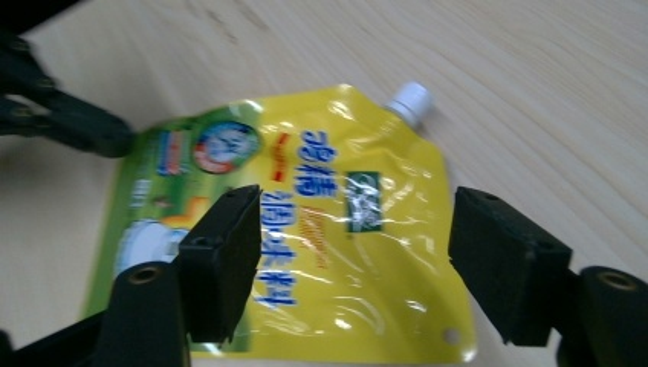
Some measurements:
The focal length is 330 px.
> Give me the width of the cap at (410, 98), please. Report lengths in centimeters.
2.3 cm.
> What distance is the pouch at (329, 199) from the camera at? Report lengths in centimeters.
17.4 cm.
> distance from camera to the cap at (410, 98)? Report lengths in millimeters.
205 mm.
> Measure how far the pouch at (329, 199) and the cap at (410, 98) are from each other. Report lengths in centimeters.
8.5 cm.
